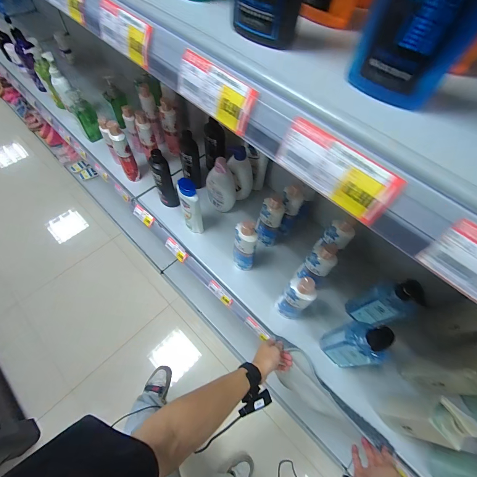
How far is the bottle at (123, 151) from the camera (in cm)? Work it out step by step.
Endpoints: (110, 121), (136, 181)
Physical size ~ 21.5 cm
Apparent size = sqrt((136 - 110)**2 + (181 - 121)**2) = 65 px
Focal length ~ 250 px
Distance = focal length * physical size / apparent size = 250 * 21.5 / 65 = 82.7 cm
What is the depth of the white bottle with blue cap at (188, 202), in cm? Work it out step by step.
Endpoints: (183, 177), (196, 233)
Physical size ~ 17.0 cm
Apparent size = sqrt((196 - 183)**2 + (233 - 177)**2) = 57 px
Distance = focal length * physical size / apparent size = 250 * 17.0 / 57 = 74.6 cm
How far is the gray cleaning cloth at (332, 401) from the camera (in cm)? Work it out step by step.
Endpoints: (279, 337), (391, 453)
Physical size ~ 41.9 cm
Apparent size = sqrt((391 - 279)**2 + (453 - 337)**2) = 161 px
Distance = focal length * physical size / apparent size = 250 * 41.9 / 161 = 65.1 cm
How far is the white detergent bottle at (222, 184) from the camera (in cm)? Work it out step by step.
Endpoints: (217, 157), (229, 211)
Physical size ~ 17.4 cm
Apparent size = sqrt((229 - 217)**2 + (211 - 157)**2) = 55 px
Distance = focal length * physical size / apparent size = 250 * 17.4 / 55 = 79.1 cm
